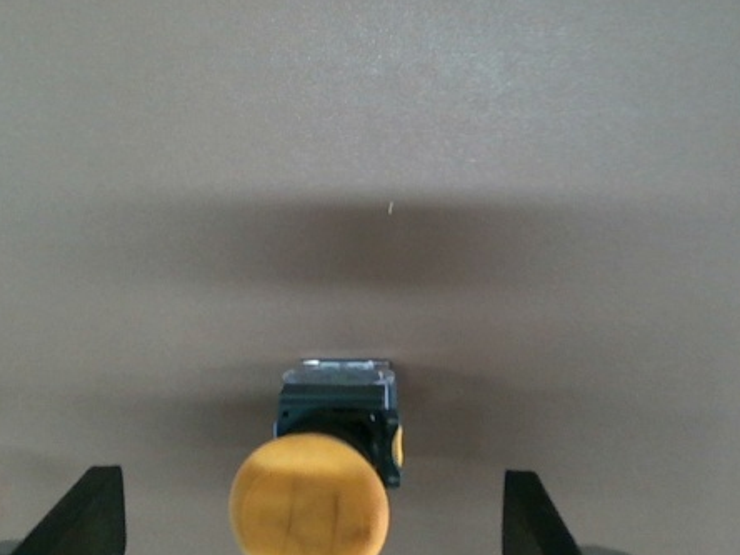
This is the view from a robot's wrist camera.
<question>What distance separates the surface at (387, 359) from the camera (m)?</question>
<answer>The camera sees the surface at (387, 359) at a depth of 0.227 m.</answer>
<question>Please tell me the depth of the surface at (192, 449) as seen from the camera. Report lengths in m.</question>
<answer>In camera coordinates, the surface at (192, 449) has a depth of 0.239 m.</answer>
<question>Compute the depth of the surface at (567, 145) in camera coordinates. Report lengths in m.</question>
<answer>The distance from the camera to the surface at (567, 145) is 0.210 m.</answer>
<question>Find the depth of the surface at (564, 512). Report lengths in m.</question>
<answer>From the lens, the surface at (564, 512) is about 0.233 m away.</answer>
